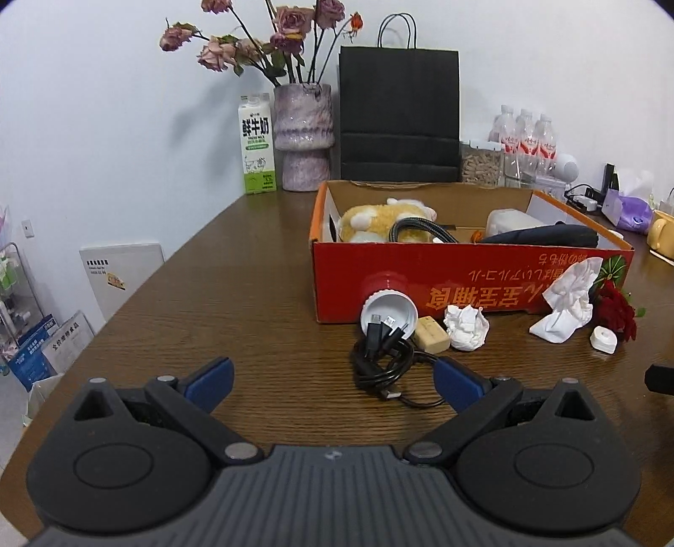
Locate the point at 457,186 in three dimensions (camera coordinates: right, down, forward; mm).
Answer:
(174, -136, 411)

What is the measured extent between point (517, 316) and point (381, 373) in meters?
0.15

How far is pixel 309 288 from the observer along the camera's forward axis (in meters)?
0.31

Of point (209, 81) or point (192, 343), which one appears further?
point (209, 81)

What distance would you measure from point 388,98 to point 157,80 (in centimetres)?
63.4

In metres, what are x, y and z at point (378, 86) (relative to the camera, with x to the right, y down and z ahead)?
(0.090, -0.405, 0.556)

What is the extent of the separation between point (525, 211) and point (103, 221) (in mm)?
1183

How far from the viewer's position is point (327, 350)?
0.23 meters

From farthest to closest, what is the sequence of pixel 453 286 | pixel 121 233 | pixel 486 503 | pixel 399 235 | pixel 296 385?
pixel 121 233 > pixel 399 235 > pixel 453 286 > pixel 296 385 > pixel 486 503

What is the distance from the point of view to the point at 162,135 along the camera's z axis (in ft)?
2.36

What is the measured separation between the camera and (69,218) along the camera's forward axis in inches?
33.54

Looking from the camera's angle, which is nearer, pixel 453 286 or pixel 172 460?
pixel 172 460

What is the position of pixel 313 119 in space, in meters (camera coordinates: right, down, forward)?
(-0.045, -0.334, 0.588)

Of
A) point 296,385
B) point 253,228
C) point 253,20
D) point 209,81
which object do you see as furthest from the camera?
point 209,81

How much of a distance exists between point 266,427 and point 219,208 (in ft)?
2.51

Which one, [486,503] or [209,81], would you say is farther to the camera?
[209,81]

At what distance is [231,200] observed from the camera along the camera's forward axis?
80.5cm

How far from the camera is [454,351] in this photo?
0.723 feet

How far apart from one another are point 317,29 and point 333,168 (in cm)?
32.6

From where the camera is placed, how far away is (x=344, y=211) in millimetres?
433

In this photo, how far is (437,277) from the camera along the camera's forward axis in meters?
0.23

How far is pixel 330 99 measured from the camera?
0.60 m

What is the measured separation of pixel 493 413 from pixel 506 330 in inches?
7.58
